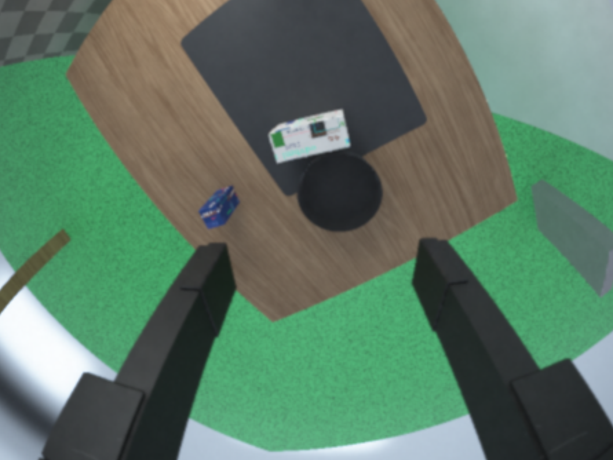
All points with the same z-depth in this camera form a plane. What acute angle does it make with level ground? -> 32°
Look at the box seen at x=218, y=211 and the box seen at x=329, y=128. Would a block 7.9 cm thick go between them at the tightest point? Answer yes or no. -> yes
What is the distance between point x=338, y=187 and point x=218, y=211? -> 18.6 cm
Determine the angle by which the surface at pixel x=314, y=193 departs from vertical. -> 90°
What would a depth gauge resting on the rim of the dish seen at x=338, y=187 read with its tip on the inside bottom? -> 3.3 cm
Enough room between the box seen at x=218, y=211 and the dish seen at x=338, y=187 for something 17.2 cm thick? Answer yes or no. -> no
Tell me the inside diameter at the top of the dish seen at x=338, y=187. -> 12.4 cm
